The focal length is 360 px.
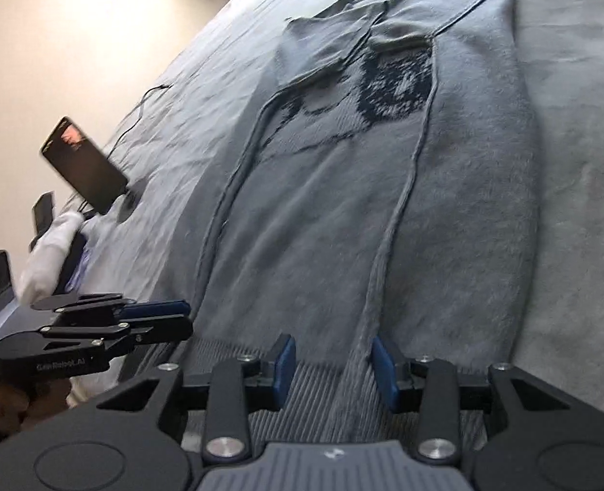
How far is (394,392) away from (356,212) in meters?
0.13

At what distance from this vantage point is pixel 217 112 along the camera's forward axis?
1.547ft

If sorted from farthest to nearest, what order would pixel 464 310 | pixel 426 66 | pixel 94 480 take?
pixel 426 66
pixel 464 310
pixel 94 480

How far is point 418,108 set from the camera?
0.21 meters

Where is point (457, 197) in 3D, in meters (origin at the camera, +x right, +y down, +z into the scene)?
(0.073, -0.023, 0.159)

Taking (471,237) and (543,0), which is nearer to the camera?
(471,237)

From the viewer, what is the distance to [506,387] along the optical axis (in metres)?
0.07

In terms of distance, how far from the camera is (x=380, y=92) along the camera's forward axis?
251 mm

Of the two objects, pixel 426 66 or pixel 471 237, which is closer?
pixel 471 237

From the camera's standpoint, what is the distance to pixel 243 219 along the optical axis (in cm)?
26.6

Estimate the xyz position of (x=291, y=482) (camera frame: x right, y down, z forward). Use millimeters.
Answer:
(-2, 36, 46)

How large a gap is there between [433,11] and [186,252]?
1.038ft

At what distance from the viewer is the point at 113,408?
0.07 meters

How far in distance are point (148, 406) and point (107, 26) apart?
2.11 metres

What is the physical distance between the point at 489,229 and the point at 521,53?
15.2 cm

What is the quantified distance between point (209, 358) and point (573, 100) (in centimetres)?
26.7

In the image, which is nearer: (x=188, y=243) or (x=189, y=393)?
(x=189, y=393)

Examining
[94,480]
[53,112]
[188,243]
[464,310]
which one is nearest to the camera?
[94,480]

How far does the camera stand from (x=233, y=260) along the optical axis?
248 millimetres

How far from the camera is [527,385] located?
0.07m

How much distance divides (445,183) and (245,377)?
0.13 m

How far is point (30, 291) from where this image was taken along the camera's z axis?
16.67 inches

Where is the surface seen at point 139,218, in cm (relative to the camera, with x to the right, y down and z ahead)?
(-21.5, -3.7, 44.1)
